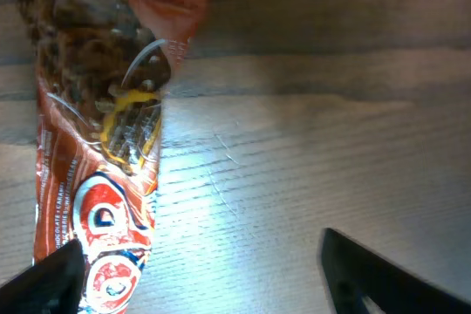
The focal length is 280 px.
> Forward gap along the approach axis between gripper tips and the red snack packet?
6 mm along the approach axis.
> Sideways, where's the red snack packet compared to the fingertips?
Probably 21 mm left.
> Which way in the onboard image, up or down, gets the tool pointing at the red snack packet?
Looks like up.
